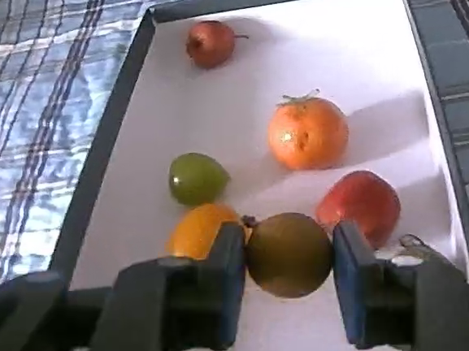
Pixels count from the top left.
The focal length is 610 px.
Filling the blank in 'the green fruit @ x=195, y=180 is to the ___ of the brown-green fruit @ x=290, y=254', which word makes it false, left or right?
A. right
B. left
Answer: A
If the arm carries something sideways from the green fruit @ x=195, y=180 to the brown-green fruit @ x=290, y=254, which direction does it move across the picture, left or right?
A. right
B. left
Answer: A
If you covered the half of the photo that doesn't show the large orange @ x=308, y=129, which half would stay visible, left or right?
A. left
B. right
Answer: B
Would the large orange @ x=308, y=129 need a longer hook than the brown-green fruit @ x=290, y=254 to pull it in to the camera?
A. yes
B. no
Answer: A
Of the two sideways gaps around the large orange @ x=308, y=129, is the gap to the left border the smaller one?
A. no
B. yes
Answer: A
